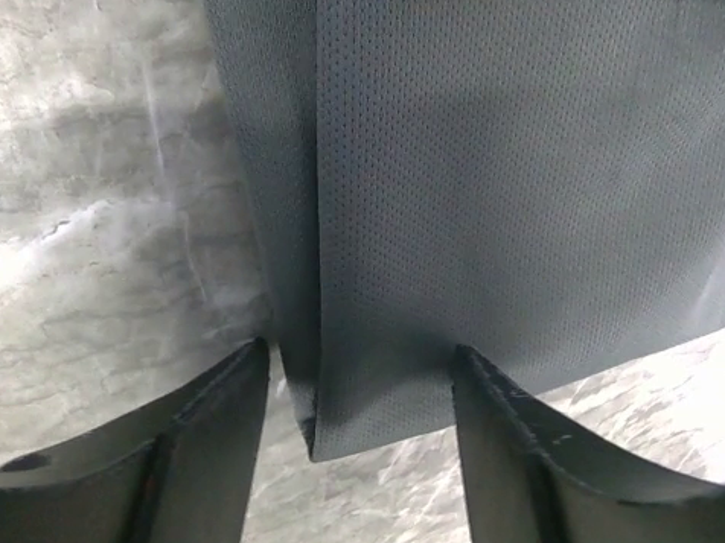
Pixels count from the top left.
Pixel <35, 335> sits 5 in from the camera.
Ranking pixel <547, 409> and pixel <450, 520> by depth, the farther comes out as pixel <450, 520>.
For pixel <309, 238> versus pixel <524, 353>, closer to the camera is pixel <309, 238>.
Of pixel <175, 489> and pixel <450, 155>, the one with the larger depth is pixel <450, 155>.
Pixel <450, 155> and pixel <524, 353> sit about 3 in from each other.
